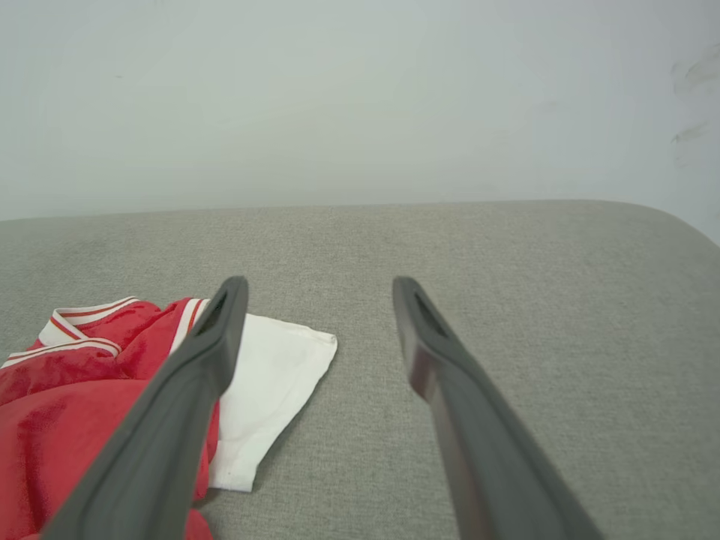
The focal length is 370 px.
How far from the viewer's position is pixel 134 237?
1.379 feet

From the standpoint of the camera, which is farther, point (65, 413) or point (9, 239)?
point (9, 239)

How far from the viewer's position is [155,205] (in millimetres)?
649

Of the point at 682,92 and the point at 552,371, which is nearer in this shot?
the point at 552,371

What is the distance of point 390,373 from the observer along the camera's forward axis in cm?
26.1

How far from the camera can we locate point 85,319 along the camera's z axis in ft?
0.947

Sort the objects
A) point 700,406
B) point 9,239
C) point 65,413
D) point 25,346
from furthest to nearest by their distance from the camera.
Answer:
point 9,239 > point 25,346 > point 700,406 > point 65,413

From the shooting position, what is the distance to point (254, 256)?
37.2 cm

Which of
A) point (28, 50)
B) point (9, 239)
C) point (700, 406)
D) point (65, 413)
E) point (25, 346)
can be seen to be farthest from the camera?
point (28, 50)

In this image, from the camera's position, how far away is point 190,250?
38.6 centimetres

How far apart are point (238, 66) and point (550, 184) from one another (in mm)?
513

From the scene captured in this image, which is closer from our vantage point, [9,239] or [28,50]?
[9,239]

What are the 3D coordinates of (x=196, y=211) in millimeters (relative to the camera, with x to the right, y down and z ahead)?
(-223, -80, 478)

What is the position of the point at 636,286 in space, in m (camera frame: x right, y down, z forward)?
(0.233, 0.014, 0.334)

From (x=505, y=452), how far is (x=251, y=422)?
0.202 m

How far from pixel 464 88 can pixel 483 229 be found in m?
0.244

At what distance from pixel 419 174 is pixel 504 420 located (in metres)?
0.568

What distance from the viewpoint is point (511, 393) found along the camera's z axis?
0.824ft

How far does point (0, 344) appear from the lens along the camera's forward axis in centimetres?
28.2

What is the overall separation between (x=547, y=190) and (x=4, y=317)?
733mm

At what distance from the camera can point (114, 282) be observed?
0.344m

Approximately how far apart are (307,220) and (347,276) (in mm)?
132

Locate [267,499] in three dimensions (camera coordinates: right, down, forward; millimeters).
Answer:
(-52, 130, 202)
